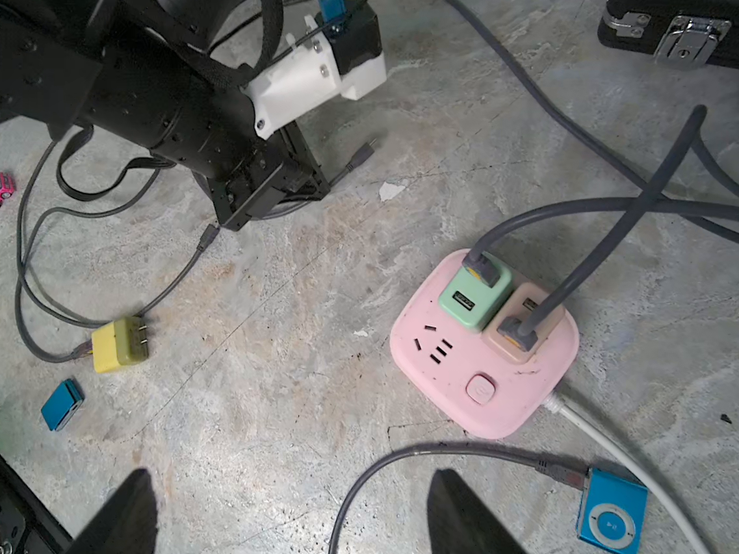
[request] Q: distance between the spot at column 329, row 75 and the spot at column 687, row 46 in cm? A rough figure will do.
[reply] About 23 centimetres.
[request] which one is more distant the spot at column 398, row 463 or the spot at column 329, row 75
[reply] The spot at column 398, row 463.
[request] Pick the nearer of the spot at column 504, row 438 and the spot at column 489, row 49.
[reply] The spot at column 504, row 438.
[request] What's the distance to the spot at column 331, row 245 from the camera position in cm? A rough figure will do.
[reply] About 38 centimetres.
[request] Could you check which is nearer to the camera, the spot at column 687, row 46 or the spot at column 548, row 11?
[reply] The spot at column 687, row 46.
